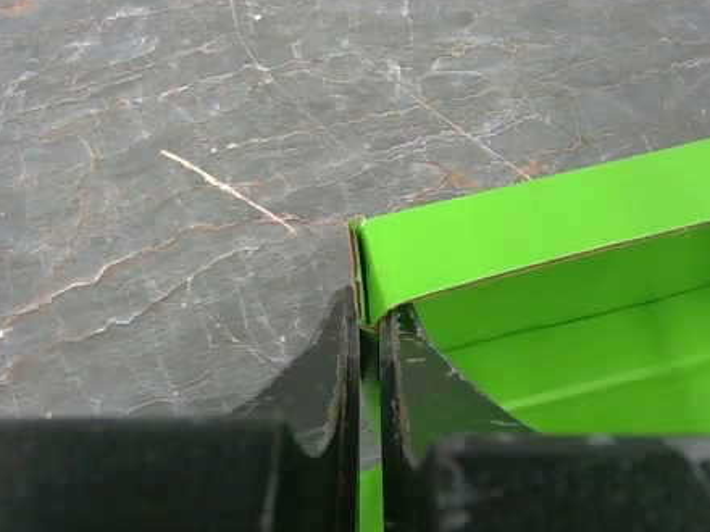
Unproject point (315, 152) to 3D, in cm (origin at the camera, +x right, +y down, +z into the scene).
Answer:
(-1.5, -4.5, 24.6)

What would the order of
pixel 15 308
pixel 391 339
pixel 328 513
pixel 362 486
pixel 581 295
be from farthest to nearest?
pixel 15 308 → pixel 581 295 → pixel 391 339 → pixel 362 486 → pixel 328 513

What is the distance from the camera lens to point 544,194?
0.129m

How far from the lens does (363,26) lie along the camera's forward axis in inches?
11.08

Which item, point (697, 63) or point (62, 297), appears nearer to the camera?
point (62, 297)

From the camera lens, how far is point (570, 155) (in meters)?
0.235

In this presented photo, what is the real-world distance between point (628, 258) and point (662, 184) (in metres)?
0.046

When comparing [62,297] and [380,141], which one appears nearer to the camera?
[62,297]

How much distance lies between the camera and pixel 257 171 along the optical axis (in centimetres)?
24.3

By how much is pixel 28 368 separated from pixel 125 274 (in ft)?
0.136

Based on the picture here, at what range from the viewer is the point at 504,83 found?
257 mm

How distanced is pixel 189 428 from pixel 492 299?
0.471 ft

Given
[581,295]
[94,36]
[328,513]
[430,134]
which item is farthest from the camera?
[94,36]

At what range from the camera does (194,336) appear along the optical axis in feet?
0.688

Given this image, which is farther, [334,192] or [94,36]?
[94,36]

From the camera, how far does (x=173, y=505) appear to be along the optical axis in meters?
0.032

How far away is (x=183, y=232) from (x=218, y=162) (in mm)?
34

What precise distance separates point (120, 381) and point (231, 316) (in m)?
0.039

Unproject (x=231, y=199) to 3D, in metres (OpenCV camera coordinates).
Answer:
(-0.046, -0.025, 0.237)

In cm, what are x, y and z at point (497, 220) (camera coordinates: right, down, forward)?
(2.9, -0.9, 12.6)

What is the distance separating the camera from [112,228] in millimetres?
235

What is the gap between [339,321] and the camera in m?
0.126

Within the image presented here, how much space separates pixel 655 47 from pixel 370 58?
124 millimetres
